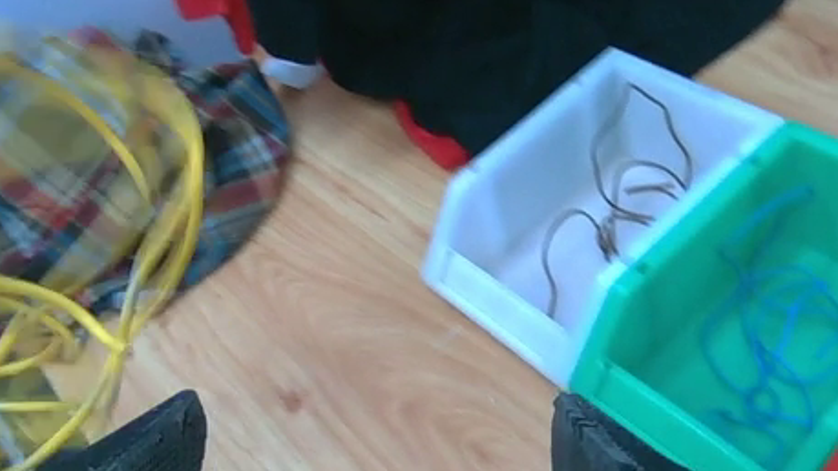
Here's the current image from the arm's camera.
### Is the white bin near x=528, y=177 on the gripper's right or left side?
right

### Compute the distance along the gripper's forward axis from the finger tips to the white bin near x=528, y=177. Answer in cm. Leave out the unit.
29.3

